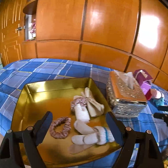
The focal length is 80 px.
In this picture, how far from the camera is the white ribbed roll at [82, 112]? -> 21.5 centimetres
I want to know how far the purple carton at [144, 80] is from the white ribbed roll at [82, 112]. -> 26.8 centimetres
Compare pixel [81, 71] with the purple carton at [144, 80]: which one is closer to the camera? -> the purple carton at [144, 80]
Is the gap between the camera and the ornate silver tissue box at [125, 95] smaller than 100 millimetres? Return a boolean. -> false
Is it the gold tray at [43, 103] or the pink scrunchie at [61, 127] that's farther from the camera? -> the gold tray
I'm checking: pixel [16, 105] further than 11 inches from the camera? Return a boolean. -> false
